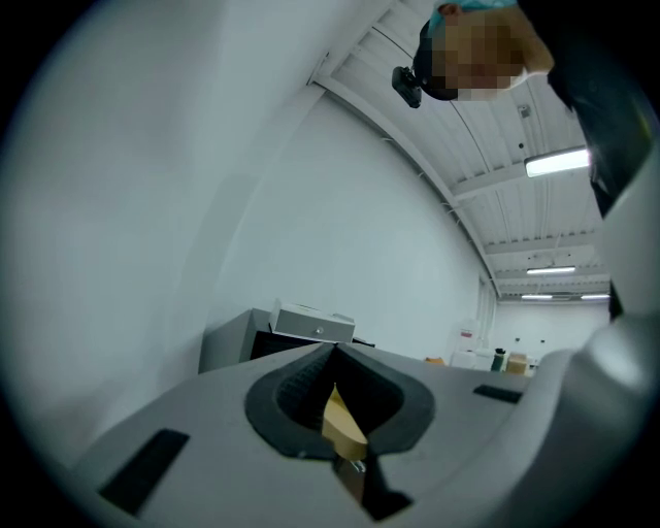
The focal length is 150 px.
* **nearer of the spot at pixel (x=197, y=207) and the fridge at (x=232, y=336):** the spot at pixel (x=197, y=207)
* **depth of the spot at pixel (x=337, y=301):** 35 inches
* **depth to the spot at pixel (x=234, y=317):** 24 inches
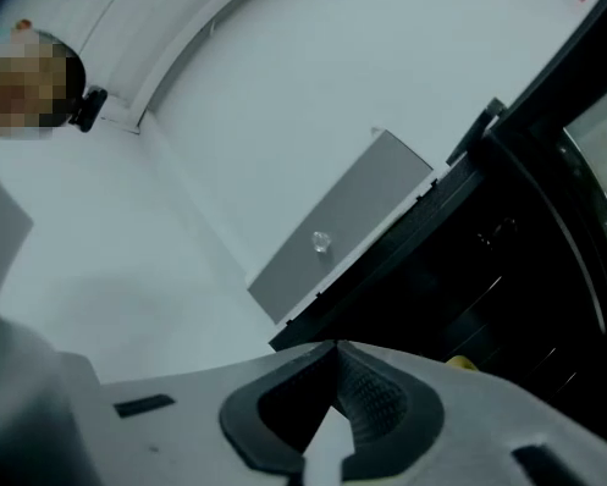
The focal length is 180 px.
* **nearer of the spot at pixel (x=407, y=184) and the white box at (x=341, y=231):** the spot at pixel (x=407, y=184)
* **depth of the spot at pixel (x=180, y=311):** 20 inches
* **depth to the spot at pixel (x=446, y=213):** 6 inches
